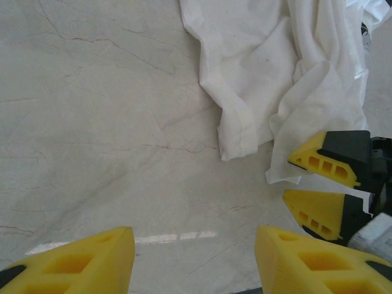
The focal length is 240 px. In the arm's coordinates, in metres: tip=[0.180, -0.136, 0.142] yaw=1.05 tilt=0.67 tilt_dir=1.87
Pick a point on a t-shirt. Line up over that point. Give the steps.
T-shirt: pixel (257, 68)
Going straight down, the gripper lands at: (124, 192)
Error right in the image ≈ 0.135 m
Error up in the image ≈ 0.119 m
Image right, in the arm's axes = (cos(yaw), sin(yaw)) = (cos(1.05), sin(1.05)) = (0.498, 0.867)
Image up, in the arm's axes = (-sin(yaw), cos(yaw)) = (-0.867, 0.498)
Move = error right × image right + error up × image up = 0.135 × (0.498, 0.867) + 0.119 × (-0.867, 0.498) = (-0.036, 0.176) m
Target = tip + move = (0.180, -0.136) + (-0.036, 0.176) = (0.144, 0.040) m
Length of the move = √((-0.036)² + 0.176²) = 0.180 m
Lined up already (within 0.02 m)? 0.180 ≥ 0.02, so no
